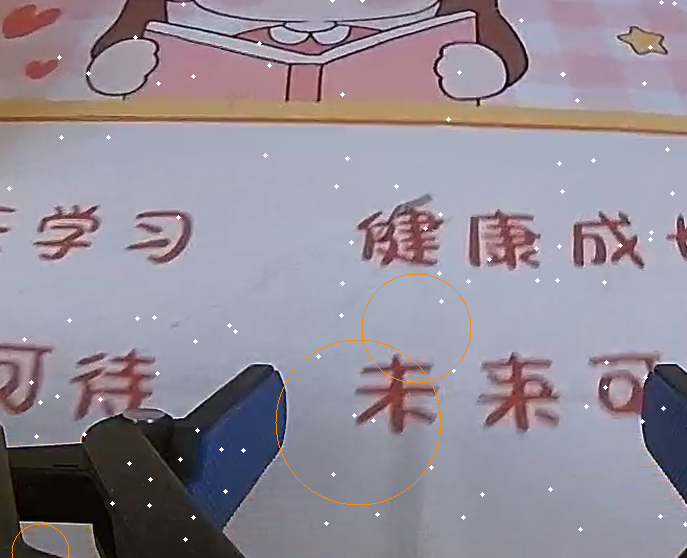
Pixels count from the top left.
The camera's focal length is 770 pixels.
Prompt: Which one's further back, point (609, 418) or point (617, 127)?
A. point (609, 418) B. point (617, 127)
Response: B. point (617, 127)

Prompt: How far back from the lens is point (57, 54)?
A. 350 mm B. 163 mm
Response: A. 350 mm

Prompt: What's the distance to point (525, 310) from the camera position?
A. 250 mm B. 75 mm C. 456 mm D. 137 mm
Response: A. 250 mm

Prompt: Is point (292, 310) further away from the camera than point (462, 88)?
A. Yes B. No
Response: B. No

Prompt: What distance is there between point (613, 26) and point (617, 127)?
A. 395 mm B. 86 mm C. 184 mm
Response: B. 86 mm

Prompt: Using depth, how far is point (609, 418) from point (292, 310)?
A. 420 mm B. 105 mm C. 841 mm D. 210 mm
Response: B. 105 mm

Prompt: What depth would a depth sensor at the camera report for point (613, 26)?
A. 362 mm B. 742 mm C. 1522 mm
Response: A. 362 mm

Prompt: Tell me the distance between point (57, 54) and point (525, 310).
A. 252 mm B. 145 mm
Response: A. 252 mm

